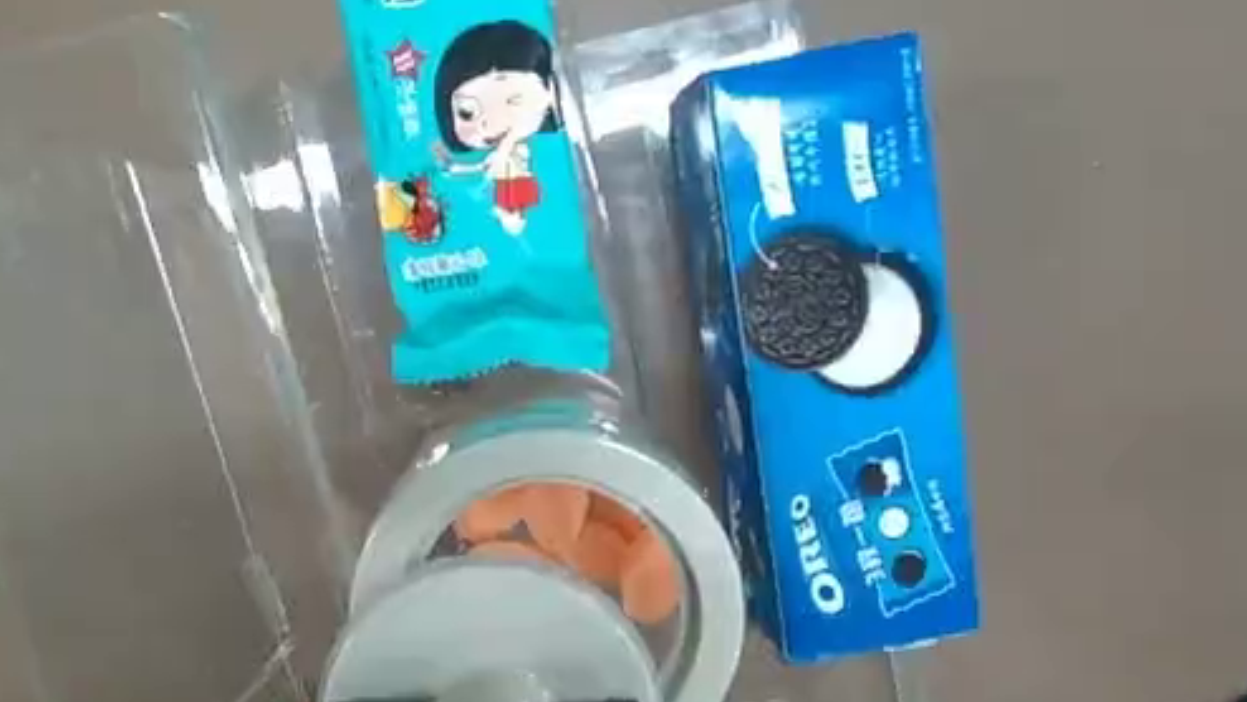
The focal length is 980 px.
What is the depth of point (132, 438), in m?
0.36
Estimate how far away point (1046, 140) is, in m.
0.36
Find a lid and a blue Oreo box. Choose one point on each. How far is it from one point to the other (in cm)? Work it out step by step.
Lid: at (501, 642), depth ≈ 14.8 cm
Blue Oreo box: at (803, 167), depth ≈ 27.0 cm
Offset across the image ≈ 13.2 cm
Depth offset = 27.0 − 14.8 = 12.2 cm
Total distance = √(offset across the image² + depth offset²) = √(13.2² + 12.2²) = 18.0 cm
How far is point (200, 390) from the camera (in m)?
0.35
